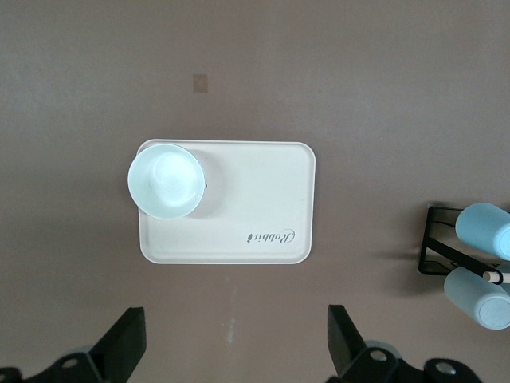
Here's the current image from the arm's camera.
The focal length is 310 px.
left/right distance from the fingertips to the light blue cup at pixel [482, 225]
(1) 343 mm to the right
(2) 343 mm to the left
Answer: (1) 343 mm to the right
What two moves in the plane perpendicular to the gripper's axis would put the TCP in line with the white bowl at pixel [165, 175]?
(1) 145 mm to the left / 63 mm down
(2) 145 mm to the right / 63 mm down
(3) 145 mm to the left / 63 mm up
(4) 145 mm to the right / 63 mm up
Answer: (3) 145 mm to the left / 63 mm up
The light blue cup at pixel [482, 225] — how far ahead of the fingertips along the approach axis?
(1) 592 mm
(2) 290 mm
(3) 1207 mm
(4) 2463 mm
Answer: (2) 290 mm
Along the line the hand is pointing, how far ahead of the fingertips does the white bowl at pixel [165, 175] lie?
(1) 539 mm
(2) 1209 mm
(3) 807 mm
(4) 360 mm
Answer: (4) 360 mm
